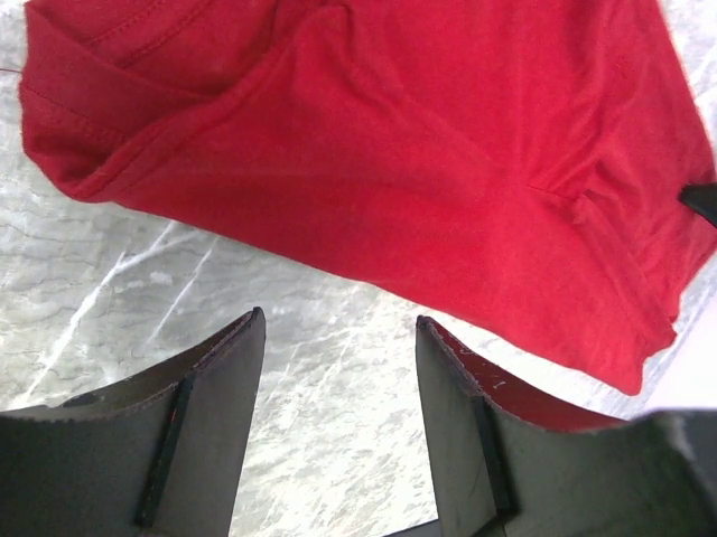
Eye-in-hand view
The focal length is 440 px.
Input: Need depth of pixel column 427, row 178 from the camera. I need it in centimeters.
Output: 21.9
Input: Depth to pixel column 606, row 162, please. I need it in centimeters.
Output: 30.4
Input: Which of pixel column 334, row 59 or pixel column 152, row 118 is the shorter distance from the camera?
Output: pixel column 152, row 118
